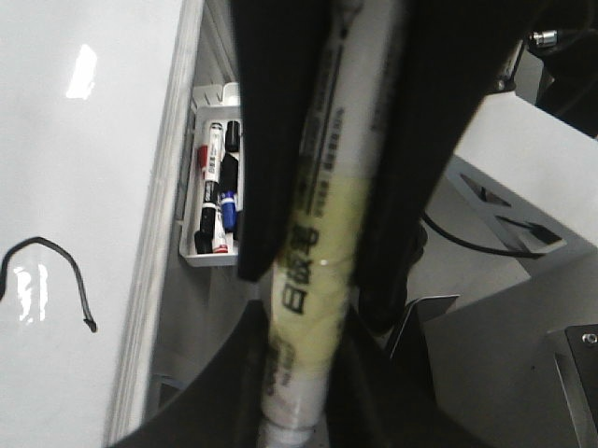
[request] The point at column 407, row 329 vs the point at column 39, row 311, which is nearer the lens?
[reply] the point at column 39, row 311
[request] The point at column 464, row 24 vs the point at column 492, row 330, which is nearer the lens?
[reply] the point at column 464, row 24
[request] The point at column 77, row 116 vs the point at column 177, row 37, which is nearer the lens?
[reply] the point at column 77, row 116
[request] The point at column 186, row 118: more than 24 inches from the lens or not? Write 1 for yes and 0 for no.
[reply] 0
